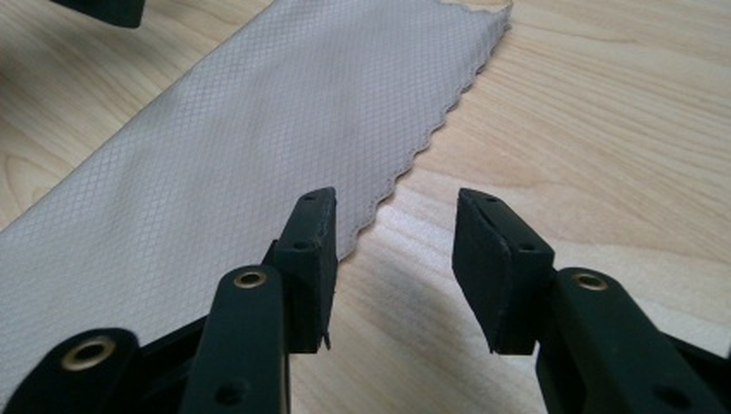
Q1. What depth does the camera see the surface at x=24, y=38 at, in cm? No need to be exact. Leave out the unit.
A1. 22

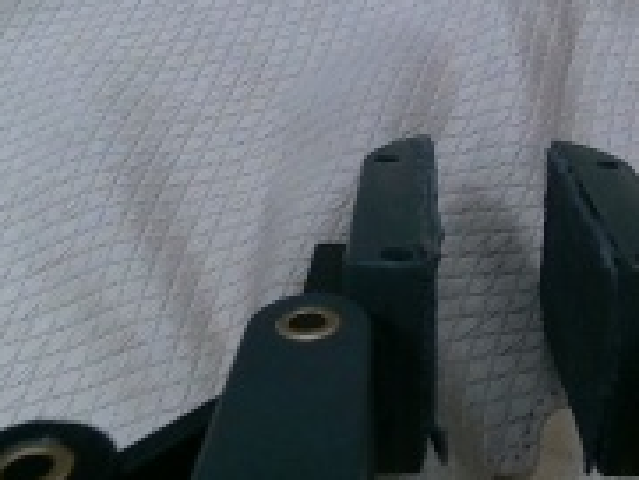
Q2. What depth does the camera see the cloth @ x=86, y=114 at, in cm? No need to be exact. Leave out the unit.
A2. 11

